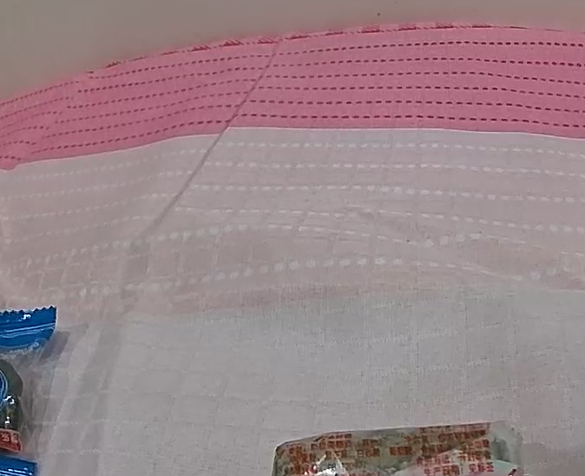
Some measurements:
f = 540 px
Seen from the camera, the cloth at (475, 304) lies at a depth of 14.9 centimeters.
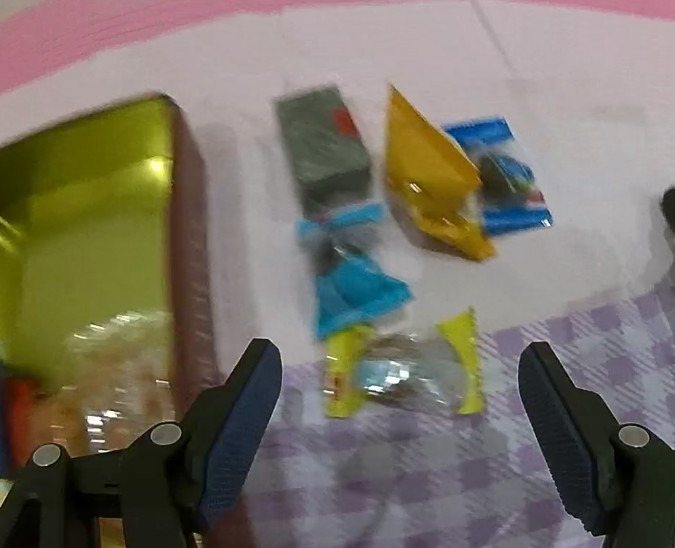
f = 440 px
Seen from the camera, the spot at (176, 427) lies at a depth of 8.1 centimeters.
